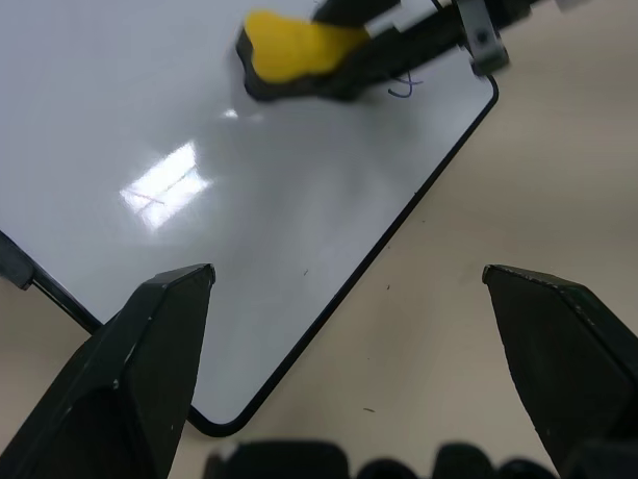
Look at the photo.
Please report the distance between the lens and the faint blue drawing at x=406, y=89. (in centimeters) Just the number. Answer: 24.2
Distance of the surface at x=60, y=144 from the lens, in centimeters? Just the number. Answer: 15.0
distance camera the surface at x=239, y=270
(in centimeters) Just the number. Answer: 17.4
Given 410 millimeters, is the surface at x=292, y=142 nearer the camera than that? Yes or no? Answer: Yes.
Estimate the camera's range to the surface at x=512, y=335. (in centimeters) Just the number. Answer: 9.2
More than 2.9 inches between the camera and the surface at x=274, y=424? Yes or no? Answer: Yes.
